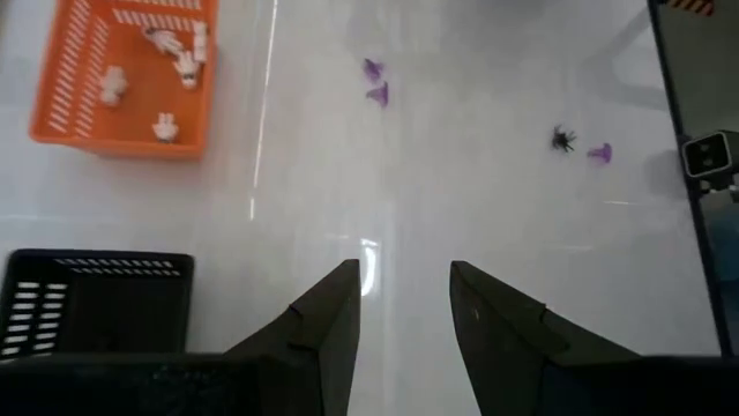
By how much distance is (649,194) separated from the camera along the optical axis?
1.392ft

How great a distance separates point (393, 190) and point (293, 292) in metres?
0.132

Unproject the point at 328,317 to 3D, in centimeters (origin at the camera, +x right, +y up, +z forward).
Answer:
(-0.8, -2.0, 7.0)

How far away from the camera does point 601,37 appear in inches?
18.29

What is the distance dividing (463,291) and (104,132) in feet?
1.139

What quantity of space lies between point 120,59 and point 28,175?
124 millimetres

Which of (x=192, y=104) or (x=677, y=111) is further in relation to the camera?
(x=677, y=111)

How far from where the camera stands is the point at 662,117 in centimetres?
45.5

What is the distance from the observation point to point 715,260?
0.421 m

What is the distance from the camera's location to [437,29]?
41.6 cm

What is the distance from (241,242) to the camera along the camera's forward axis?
32.3 cm

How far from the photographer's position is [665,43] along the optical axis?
48.8cm

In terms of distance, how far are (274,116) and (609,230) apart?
369 mm

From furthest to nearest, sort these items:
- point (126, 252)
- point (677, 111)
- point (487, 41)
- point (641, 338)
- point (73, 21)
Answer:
point (677, 111), point (487, 41), point (641, 338), point (73, 21), point (126, 252)

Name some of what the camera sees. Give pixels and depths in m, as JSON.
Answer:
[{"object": "black basket", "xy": [94, 303], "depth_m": 0.285}]

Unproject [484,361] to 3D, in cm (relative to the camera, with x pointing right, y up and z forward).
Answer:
(2.5, -3.3, 8.2)

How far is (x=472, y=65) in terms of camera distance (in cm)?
41.4

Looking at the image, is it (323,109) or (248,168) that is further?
(323,109)
